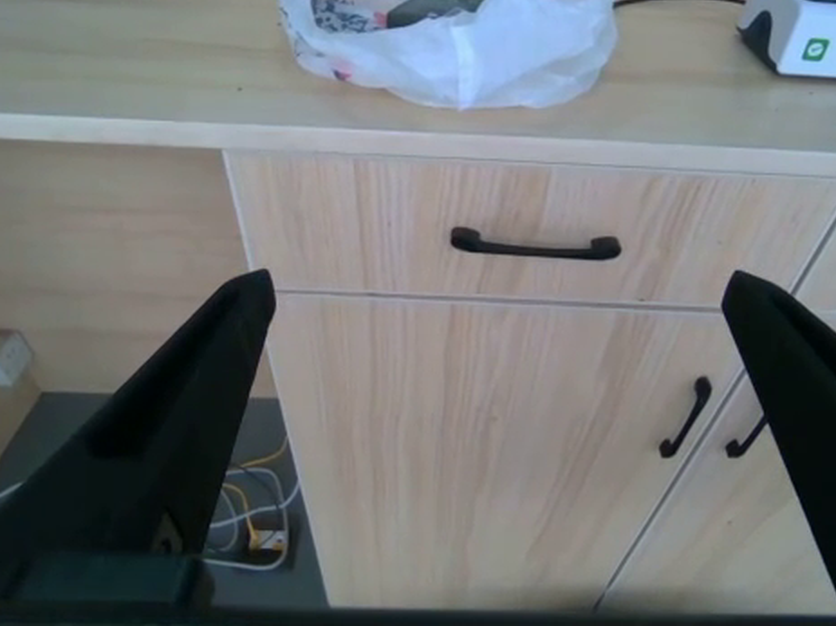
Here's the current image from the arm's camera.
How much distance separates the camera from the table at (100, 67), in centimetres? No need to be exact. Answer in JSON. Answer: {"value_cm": 45}
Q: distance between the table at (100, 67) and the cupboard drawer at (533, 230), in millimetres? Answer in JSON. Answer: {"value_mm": 350}
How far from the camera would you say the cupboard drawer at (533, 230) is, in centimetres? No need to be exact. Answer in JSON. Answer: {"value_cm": 46}
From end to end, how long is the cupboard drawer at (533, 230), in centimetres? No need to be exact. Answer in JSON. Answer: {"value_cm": 44}
